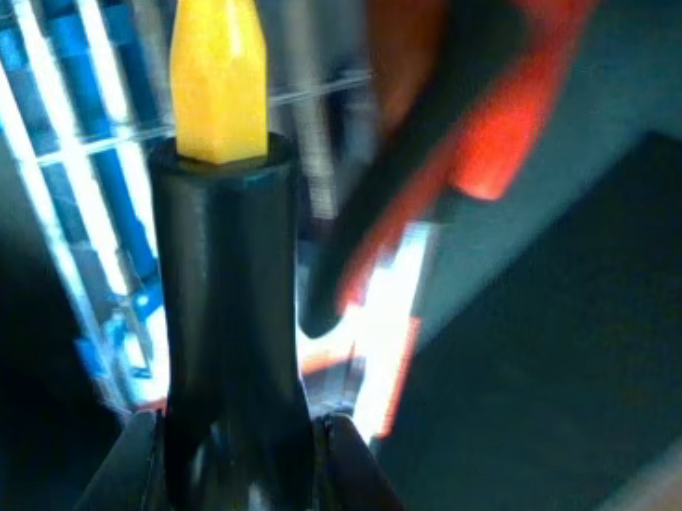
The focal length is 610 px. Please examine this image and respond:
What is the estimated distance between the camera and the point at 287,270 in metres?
0.072

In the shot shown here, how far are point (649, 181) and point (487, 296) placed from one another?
0.056 metres

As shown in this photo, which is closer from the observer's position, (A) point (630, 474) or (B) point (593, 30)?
(A) point (630, 474)

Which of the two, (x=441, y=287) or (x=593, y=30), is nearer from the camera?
(x=593, y=30)

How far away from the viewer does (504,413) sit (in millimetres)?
172

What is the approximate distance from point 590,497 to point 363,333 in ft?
0.204

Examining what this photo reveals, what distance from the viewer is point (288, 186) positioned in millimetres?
69

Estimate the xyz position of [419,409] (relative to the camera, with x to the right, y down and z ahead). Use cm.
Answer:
(2.3, 4.7, 19.0)

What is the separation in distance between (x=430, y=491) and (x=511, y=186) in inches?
3.64

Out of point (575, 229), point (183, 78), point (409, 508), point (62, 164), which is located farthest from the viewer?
point (575, 229)

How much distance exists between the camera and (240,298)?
0.069 m

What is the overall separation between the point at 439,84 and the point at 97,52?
63 mm

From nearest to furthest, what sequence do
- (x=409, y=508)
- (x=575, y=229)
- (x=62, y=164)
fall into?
(x=62, y=164) < (x=409, y=508) < (x=575, y=229)

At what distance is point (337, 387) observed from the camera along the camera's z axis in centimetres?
15.9

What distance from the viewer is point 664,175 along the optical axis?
7.26 inches

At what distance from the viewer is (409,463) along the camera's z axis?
0.589 ft

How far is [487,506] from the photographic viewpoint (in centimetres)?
16.0

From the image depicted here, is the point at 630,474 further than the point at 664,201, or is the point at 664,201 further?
the point at 664,201

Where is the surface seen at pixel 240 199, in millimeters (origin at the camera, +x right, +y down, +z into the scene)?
(-11, -6, 64)

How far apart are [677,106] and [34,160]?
186mm

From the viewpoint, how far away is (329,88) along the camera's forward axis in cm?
12.8

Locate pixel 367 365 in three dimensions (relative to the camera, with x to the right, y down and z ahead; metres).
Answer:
(0.006, 0.028, 0.156)
